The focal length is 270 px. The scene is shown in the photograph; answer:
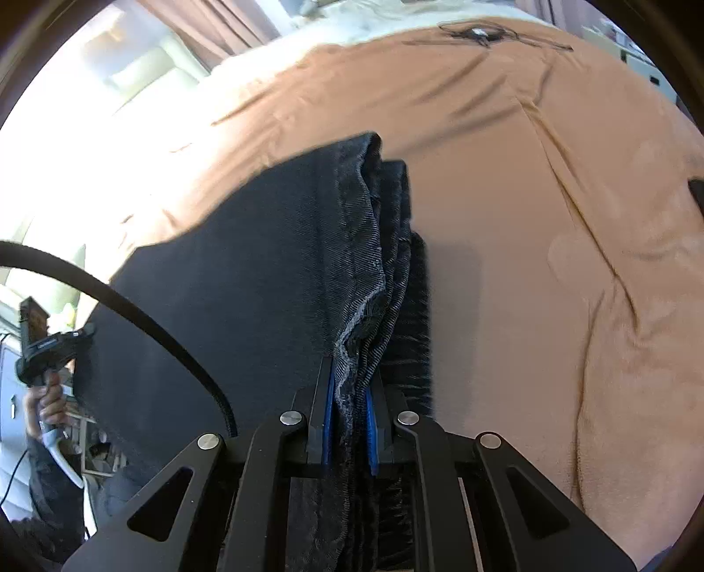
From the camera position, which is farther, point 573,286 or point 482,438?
point 573,286

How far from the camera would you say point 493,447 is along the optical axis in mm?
64

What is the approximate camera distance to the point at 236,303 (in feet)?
0.585

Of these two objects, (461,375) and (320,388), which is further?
(461,375)

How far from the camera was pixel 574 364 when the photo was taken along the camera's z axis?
14.4 centimetres

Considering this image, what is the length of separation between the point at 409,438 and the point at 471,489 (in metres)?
0.026

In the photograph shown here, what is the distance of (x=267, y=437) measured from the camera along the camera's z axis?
6.9cm

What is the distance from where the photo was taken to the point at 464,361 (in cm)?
17.7

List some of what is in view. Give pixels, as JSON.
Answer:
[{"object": "black cable", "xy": [132, 307]}, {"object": "frayed hem", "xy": [374, 264]}, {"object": "bed", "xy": [549, 221]}]

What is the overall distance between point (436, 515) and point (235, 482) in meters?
0.057

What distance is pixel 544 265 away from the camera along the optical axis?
0.189 m

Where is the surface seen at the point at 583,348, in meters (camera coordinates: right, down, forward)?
(0.170, 0.037, 0.146)

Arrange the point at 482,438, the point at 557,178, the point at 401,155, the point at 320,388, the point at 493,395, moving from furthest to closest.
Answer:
the point at 401,155, the point at 557,178, the point at 493,395, the point at 320,388, the point at 482,438

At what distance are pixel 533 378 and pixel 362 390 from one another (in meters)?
0.133

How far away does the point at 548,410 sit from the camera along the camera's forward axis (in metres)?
0.137

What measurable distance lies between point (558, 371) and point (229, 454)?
0.648ft

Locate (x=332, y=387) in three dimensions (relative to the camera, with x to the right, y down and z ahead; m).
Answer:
(-0.007, 0.033, 0.098)

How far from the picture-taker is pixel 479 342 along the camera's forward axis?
0.591 ft
